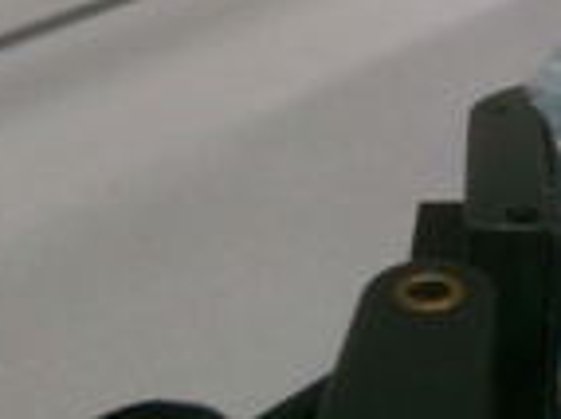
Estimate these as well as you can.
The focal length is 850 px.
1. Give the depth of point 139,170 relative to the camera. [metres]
about 0.163 metres
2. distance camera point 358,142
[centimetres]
about 16.7 centimetres
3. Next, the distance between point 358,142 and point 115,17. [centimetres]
about 5.5 centimetres
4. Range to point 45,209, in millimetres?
about 160 millimetres
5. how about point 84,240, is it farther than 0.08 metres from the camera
yes
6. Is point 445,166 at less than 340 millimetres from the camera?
yes
